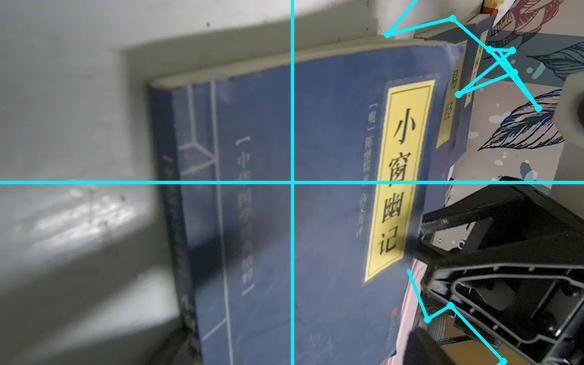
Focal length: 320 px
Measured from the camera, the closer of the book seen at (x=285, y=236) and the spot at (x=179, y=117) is the spot at (x=179, y=117).
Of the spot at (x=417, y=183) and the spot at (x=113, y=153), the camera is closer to the spot at (x=113, y=153).
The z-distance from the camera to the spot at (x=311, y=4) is 101 mm.
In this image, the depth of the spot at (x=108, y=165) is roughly 64 mm.
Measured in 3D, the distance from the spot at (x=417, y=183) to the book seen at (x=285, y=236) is 90 mm.
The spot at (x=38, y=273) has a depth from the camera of 60 mm.
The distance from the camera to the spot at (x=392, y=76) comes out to 119 mm.
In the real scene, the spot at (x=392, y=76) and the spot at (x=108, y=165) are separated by 98 mm, point to point.
